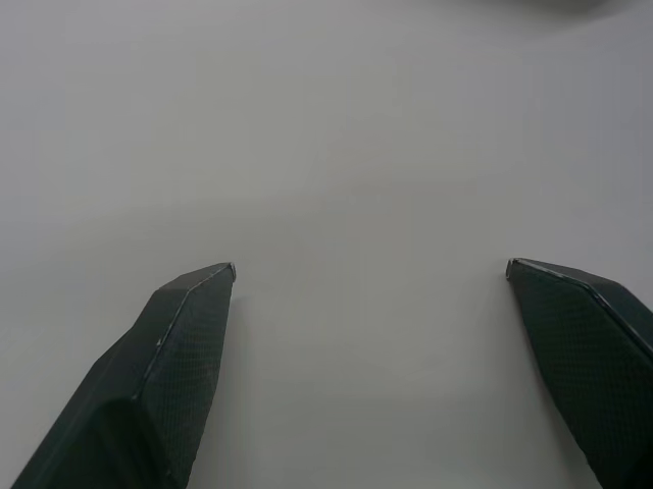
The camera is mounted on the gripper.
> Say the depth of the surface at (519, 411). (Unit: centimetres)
8.8 centimetres
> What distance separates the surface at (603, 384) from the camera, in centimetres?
6.7 centimetres
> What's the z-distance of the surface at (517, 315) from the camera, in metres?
0.099 metres
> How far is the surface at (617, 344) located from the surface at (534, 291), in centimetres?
2.5 centimetres
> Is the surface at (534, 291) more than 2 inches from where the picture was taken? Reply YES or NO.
YES
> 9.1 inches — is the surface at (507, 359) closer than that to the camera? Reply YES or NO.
YES
